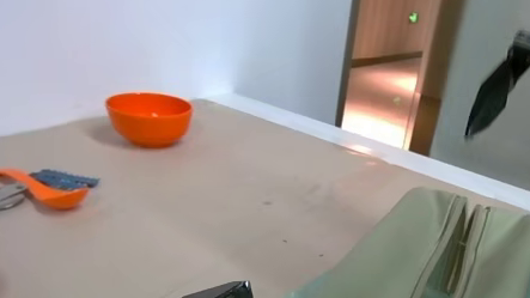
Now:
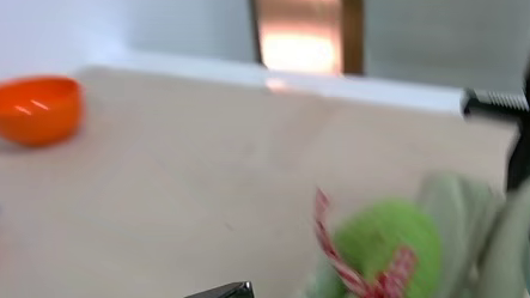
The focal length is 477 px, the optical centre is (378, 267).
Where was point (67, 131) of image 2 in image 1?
[172, 141]
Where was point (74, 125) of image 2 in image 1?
[179, 137]
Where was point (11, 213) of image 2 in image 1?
[111, 189]
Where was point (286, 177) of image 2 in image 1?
[340, 215]
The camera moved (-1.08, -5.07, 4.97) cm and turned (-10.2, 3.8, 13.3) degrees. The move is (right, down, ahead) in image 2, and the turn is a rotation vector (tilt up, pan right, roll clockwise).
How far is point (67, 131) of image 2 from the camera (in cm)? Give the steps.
Same point in image 1: (172, 141)
Lens distortion: too large to triangulate
Depth by eye ≈ 52.5 cm
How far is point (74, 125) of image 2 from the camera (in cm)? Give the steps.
Same point in image 1: (179, 137)
Lens distortion: too large to triangulate
Depth by eye ≈ 53.4 cm
